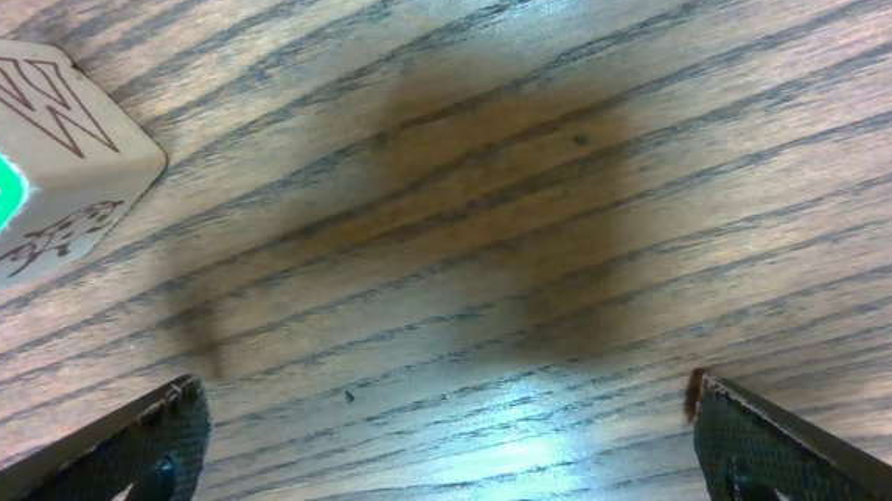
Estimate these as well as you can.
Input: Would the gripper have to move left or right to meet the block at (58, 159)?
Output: Should be left.
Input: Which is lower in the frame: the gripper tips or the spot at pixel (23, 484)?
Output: The spot at pixel (23, 484) is lower in the frame.
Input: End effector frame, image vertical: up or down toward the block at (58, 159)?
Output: Move up in the image.
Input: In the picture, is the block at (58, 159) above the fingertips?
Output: Yes.
